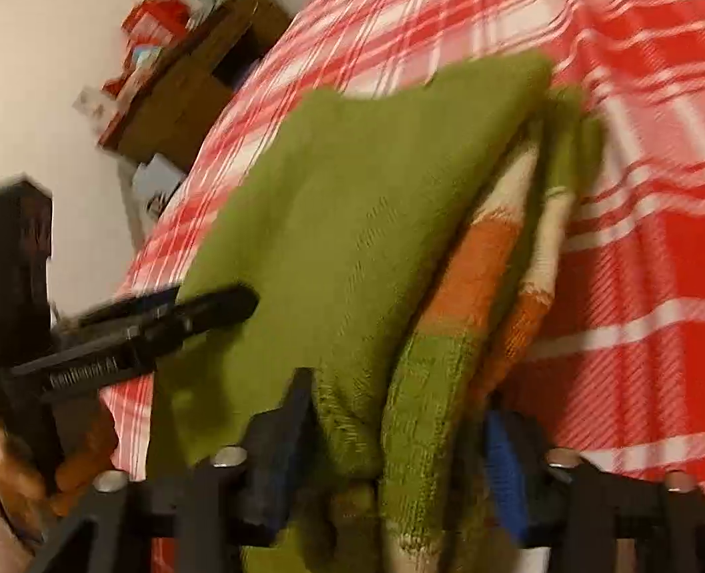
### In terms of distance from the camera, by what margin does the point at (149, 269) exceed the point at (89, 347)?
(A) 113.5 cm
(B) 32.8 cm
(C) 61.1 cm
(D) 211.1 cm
B

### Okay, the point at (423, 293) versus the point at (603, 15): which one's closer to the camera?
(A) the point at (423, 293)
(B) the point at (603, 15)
A

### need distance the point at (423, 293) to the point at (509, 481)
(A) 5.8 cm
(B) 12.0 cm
A

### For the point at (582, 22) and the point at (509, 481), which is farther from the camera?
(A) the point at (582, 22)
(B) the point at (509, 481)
A

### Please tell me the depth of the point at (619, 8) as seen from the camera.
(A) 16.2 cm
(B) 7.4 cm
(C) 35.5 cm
A

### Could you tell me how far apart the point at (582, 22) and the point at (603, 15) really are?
1.7 cm

